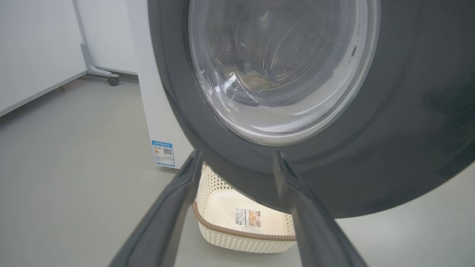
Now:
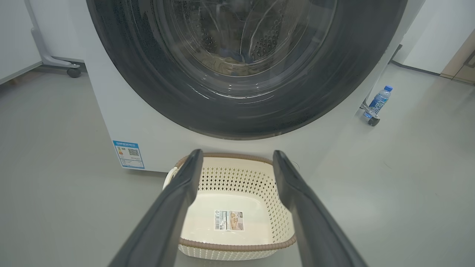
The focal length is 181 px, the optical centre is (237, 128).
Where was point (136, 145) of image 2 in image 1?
[171, 145]
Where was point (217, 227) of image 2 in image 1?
[237, 222]
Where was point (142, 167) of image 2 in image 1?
[173, 165]
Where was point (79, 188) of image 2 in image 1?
[119, 180]
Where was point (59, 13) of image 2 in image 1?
[105, 30]
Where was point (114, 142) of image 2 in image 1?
[152, 142]
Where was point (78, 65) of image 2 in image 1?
[117, 75]
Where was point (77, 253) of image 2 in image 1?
[117, 234]
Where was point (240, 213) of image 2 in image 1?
[258, 212]
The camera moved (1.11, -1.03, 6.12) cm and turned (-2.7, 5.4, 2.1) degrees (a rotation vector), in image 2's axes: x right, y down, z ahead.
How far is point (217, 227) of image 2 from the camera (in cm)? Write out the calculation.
In image 1: (237, 222)
Lens distortion: small
Without the rotation = (237, 222) rotated by (2.7, -5.4, -2.1) degrees = (223, 212)
Disparity in y = 212 - 227 = -15 px
Pixels from centre = 212 - 128 = 84 px
Depth = (focal length * move down - pixels from centre * move ahead) / disparity = (181 * (-1.03) - 84 * 6.12) / (-15) = (-186.43 - 514.08) / (-15) = -700.51 / (-15) = 46.7 cm
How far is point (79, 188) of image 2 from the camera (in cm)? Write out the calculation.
In image 1: (119, 180)
Lens distortion: too large to triangulate
Estimated depth ≈ 49.5 cm
